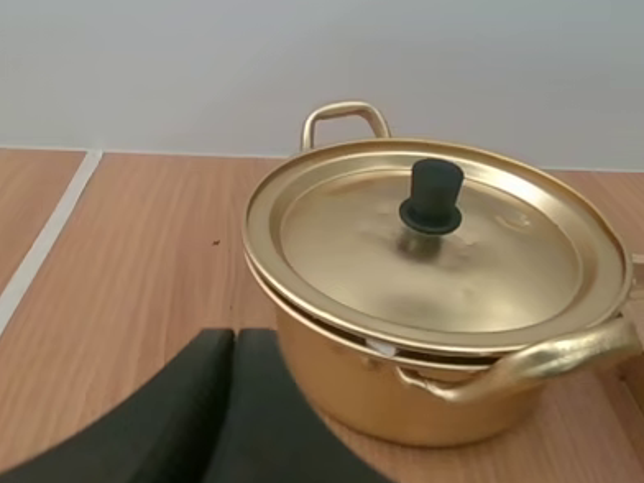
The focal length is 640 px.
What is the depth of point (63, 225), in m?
0.408
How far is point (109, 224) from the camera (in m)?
0.410
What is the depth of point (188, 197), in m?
0.443
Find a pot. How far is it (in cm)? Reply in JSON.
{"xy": [427, 372], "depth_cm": 22.5}
